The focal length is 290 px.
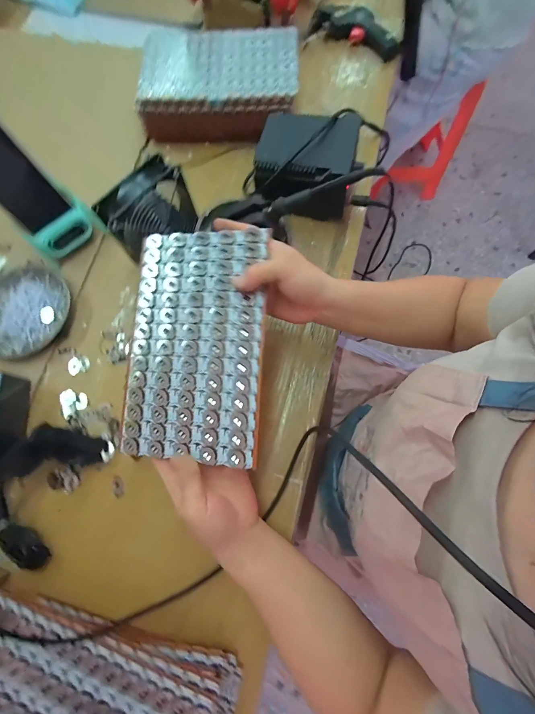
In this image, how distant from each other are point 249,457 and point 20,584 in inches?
12.77

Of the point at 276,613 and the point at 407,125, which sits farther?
the point at 407,125

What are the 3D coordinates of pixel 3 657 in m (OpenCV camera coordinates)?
(-0.258, 0.293, 0.287)

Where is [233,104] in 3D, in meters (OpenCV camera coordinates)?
(-0.055, -0.401, 0.467)

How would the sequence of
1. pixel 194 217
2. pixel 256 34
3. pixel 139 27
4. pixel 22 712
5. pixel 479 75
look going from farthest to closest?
pixel 479 75 > pixel 139 27 > pixel 256 34 > pixel 194 217 > pixel 22 712

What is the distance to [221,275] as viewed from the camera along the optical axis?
12.65 inches

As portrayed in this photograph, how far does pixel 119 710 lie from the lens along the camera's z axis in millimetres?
274

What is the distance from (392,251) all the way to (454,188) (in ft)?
1.733

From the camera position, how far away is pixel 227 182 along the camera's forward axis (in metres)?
0.521

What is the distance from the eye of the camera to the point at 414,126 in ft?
3.640

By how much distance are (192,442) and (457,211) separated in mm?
1760

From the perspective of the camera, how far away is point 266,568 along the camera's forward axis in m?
0.296

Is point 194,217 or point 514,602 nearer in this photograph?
point 514,602

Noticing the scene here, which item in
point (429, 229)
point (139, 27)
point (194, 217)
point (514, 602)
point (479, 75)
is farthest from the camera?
point (429, 229)

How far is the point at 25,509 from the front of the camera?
0.365 metres

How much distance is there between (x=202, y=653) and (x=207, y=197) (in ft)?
2.092

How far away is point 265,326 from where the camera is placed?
306 mm

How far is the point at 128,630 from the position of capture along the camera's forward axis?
0.306 metres

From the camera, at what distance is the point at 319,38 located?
59.5cm

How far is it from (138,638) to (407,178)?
5.663 ft

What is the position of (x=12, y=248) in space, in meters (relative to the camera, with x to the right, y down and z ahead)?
(-0.415, -0.177, 0.480)

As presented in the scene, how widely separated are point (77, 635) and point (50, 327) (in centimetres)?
37.2

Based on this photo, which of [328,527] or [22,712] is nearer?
[22,712]
